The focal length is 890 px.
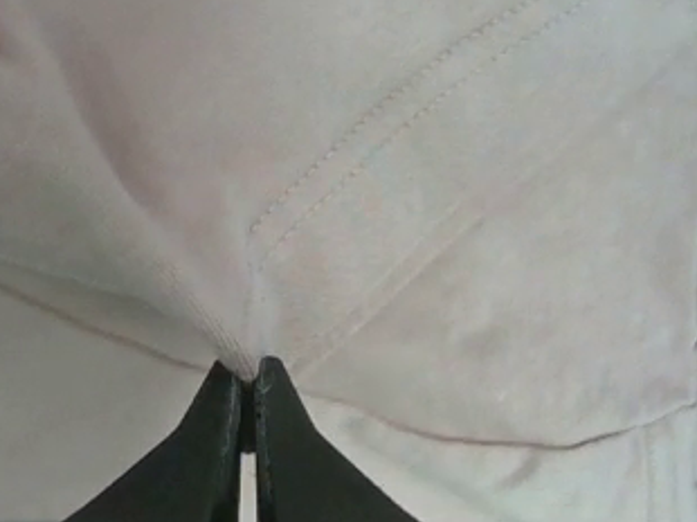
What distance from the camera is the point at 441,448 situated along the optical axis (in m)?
0.198

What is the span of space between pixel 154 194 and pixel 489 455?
9.9cm

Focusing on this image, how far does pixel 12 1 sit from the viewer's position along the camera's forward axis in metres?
0.137

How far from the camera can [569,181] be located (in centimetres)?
19.3

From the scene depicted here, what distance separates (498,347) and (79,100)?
0.103m

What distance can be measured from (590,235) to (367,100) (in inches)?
2.57

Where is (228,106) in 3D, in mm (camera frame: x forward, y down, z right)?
(155, -27, -21)

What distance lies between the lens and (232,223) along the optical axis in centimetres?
16.1

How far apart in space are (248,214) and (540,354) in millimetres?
78

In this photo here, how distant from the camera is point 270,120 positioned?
159 mm

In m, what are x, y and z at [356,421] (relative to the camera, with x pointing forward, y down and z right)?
(0.190, 0.034, 0.001)

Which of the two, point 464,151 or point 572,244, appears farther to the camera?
point 572,244

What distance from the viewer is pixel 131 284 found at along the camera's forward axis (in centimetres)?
15.7

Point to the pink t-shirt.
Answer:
[214, 7]

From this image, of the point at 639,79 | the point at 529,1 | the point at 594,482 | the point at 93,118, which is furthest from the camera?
the point at 594,482

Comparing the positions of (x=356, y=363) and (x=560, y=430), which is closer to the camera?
(x=356, y=363)

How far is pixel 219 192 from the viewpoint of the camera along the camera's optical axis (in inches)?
6.26

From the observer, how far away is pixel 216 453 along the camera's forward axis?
0.098 metres
